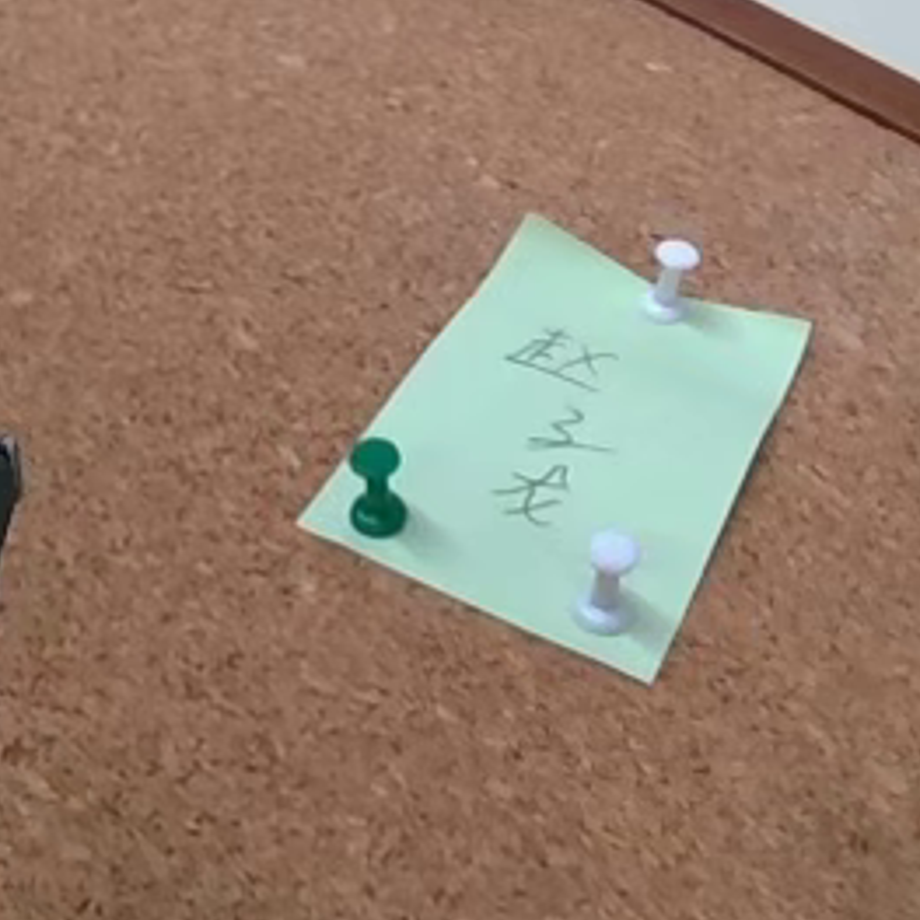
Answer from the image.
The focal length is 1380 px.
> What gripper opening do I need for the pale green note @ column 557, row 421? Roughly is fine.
About 5 centimetres.
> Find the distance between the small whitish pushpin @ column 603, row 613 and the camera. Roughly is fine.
Maybe 18 centimetres.
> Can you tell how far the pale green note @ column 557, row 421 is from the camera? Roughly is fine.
Looks like 20 centimetres.
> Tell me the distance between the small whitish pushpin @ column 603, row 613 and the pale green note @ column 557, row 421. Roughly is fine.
3 centimetres
